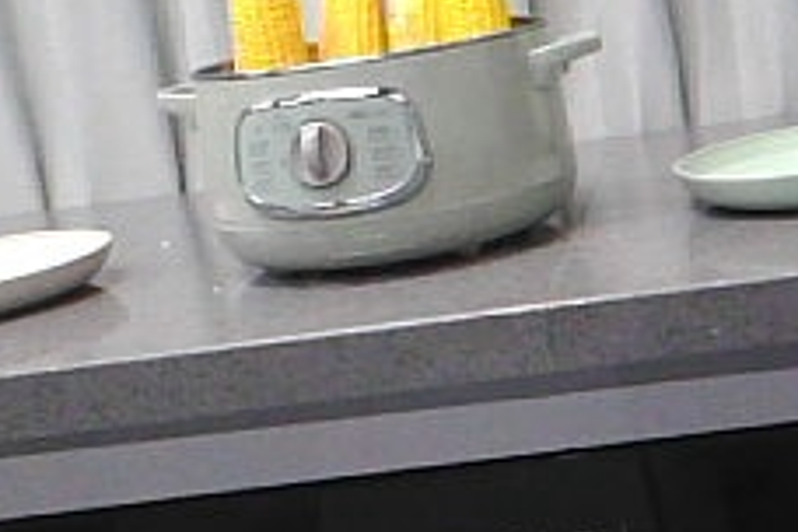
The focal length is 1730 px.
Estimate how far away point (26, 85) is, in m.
1.622
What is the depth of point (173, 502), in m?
1.011
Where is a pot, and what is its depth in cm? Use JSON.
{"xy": [414, 152], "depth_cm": 105.4}
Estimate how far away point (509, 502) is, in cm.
100.1
